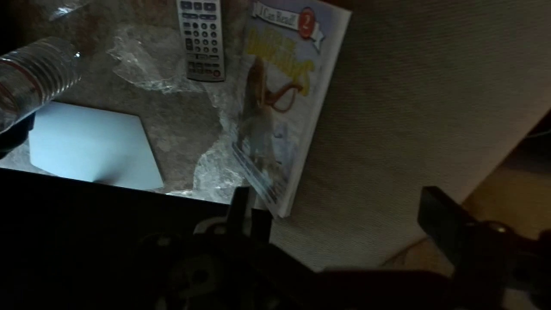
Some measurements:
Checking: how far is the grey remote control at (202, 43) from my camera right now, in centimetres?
39.1
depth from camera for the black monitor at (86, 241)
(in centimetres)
36.8
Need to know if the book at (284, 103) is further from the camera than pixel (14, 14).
no
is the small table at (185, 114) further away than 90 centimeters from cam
no
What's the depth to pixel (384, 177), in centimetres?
31.5
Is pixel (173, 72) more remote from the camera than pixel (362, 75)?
yes
